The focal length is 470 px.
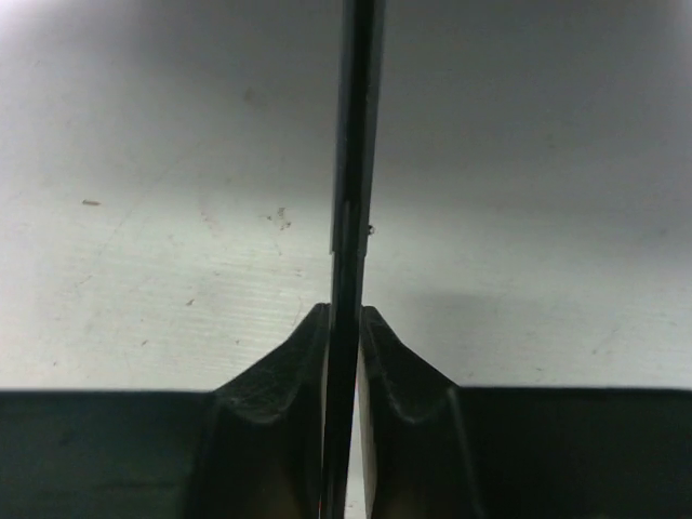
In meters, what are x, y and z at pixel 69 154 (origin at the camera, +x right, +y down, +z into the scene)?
(-0.189, -0.072, 0.321)

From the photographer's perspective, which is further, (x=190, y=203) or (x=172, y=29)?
(x=172, y=29)

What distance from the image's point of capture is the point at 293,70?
1.114 ft

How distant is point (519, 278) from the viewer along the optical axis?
276 millimetres

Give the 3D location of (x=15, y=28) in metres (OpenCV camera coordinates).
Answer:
(-0.258, -0.180, 0.366)

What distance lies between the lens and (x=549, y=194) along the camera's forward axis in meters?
0.295

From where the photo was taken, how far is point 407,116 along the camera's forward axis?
0.321 metres

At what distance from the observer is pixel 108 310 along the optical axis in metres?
0.280

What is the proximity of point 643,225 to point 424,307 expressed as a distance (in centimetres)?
14.7

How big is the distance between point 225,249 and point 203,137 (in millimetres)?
86

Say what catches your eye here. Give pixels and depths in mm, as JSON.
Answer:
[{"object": "pale desk", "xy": [602, 216], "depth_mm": 287}]

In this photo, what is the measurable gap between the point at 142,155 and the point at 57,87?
0.312ft

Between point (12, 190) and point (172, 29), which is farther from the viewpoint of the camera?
point (172, 29)

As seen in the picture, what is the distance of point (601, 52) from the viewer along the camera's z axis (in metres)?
0.333

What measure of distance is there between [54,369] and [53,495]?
11.22 inches

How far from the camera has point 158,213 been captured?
30.2 cm

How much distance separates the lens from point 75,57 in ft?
1.156
